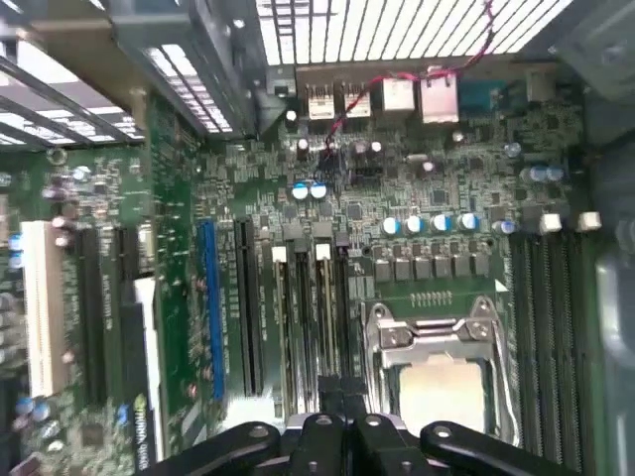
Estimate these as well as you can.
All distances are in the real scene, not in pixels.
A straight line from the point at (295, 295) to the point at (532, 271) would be 12.7 centimeters long.
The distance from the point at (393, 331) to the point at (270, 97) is 13.4 centimeters.
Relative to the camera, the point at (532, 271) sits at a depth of 20.8 centimeters.
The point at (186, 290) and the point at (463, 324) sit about 14.0 centimeters from each other.
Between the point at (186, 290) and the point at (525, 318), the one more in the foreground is the point at (186, 290).
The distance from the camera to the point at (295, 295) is 20.5 centimeters.
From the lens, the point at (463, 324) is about 20.5 centimeters away.
